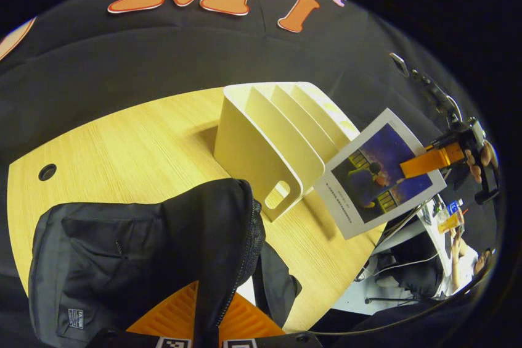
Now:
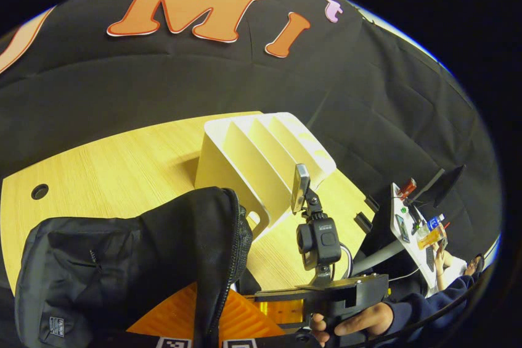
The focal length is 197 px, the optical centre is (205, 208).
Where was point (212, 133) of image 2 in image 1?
[233, 97]
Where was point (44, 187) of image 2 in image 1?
[51, 167]
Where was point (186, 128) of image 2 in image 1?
[200, 99]
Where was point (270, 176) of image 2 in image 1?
[298, 141]
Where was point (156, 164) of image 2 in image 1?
[171, 135]
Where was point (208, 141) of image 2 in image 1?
[228, 105]
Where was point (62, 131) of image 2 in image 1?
[68, 109]
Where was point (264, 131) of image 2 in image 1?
[287, 98]
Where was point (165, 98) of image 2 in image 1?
[176, 69]
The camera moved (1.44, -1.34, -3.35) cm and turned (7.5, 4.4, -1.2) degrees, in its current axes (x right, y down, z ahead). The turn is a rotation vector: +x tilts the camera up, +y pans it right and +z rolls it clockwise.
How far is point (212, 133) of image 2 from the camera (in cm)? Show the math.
Match in image 1: (233, 97)
Lens distortion: too large to triangulate
Depth: about 38.7 cm
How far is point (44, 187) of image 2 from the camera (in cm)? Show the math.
Match in image 1: (51, 167)
Lens distortion: too large to triangulate
Depth: about 40.5 cm
